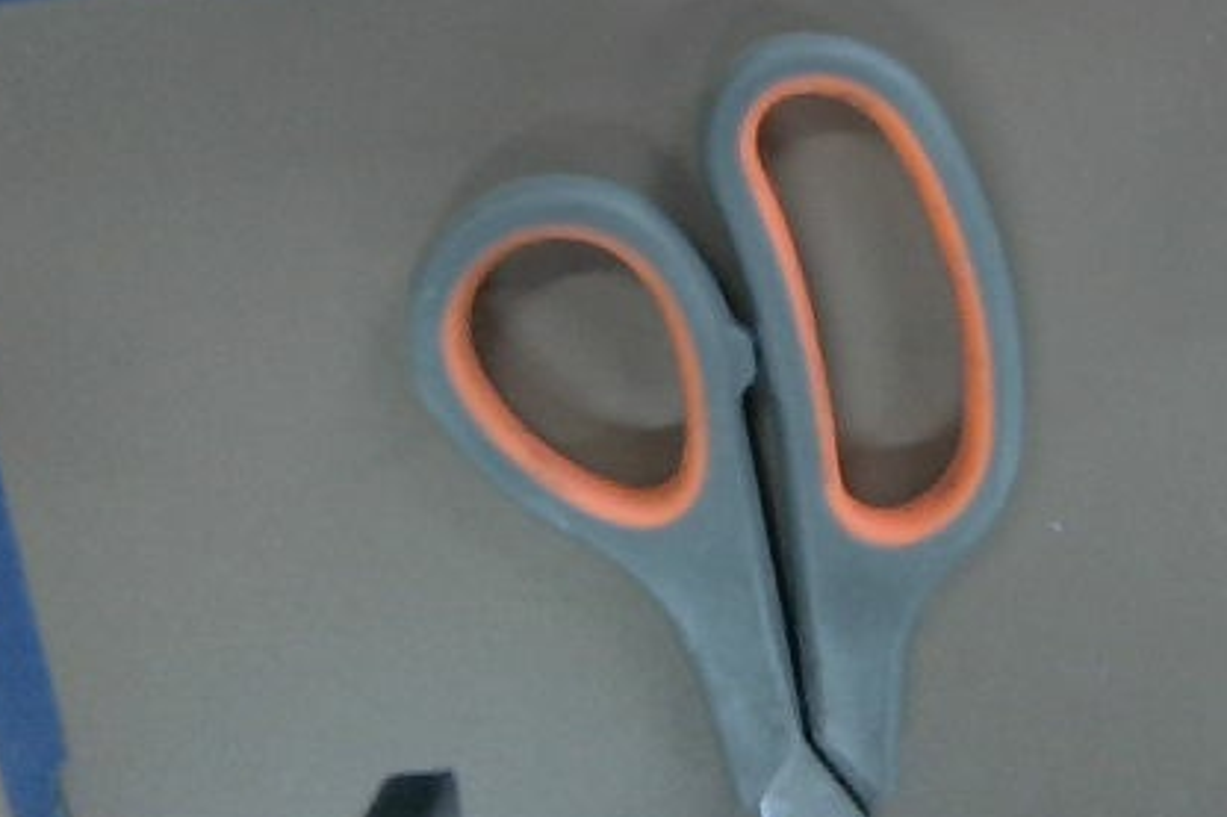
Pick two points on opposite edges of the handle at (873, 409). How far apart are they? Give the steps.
Actual size ≈ 3.4 cm
Opposite edges: (776, 427), (1020, 382)
Size in the image = √((1020 - 776)² + (427 - 382)²) = 248 px
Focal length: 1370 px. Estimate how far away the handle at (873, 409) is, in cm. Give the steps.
Distance = focal length · actual size / size in the image = 1370 · 3.4 / 248 = 18.8 cm
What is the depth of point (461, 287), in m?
0.180
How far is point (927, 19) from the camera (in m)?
0.182
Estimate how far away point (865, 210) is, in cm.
18.6
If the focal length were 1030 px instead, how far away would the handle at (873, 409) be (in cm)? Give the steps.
Distance = focal length · actual size / size in the image = 1030 · 3.4 / 248 = 14.1 cm
